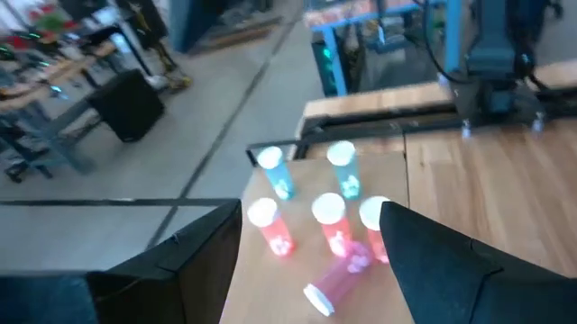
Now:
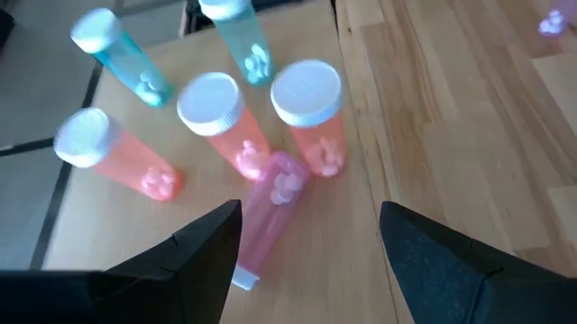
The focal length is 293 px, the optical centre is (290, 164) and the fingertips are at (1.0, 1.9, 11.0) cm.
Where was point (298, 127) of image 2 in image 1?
[372, 230]
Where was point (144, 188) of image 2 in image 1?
[273, 246]
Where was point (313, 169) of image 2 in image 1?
[376, 256]
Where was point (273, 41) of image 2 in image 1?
[363, 172]
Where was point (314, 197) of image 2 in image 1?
[374, 273]
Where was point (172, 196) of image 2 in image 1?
[287, 255]
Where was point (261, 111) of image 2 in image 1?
[350, 215]
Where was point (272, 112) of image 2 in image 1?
[357, 218]
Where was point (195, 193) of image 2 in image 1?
[300, 256]
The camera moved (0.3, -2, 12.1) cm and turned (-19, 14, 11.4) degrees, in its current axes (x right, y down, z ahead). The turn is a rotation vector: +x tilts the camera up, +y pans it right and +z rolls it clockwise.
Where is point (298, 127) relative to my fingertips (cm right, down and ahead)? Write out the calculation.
In image 1: (372, 230)
Lens distortion: small
Corrected for the turn = (372, 230) rotated by (19, -14, -11.4) degrees = (299, 121)
Disparity in y = 121 - 127 = -6 px, too small to triangulate
Depth by eye ≈ 10.9 cm
Right of the camera = (x - centre x) * depth / focal length = (298 - 290) * 10.9 / 293 = 0.3 cm
Down from the camera = (y - centre y) * depth / focal length = (127 - 164) * 10.9 / 293 = -1.4 cm
Offset = (right, down, depth) - fingertips = (0.3, -1.4, 10.9) - (1.0, 1.9, 11.0) = (-0.7, -3.3, -0.1) cm
Is that point where the fingertips would close? no
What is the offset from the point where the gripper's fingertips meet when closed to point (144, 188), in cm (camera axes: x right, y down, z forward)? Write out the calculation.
In image 1: (273, 246)
Lens distortion: small
Corrected for the turn = (273, 246) rotated by (19, -14, -11.4) degrees = (208, 157)
Disparity in x = 208 - 144 = 64 px
Pixels from centre = 208 - 290 = -82 px
Depth = (focal length * move right - pixels from centre * move ahead) / disparity = (293 * 0.3 - (-82) * 12.1) / 64 = (87.9 - (-992.2)) / 64 = 1080.1 / 64 = 16.9 cm
Right of the camera = (x - centre x) * depth / focal length = (144 - 290) * 16.9 / 293 = -8.4 cm
Down from the camera = (y - centre y) * depth / focal length = (188 - 164) * 16.9 / 293 = 1.4 cm
Offset = (right, down, depth) - fingertips = (-8.4, 1.4, 16.9) - (1.0, 1.9, 11.0) = (-9.4, -0.5, 5.9) cm
Is that point where the fingertips would close? no
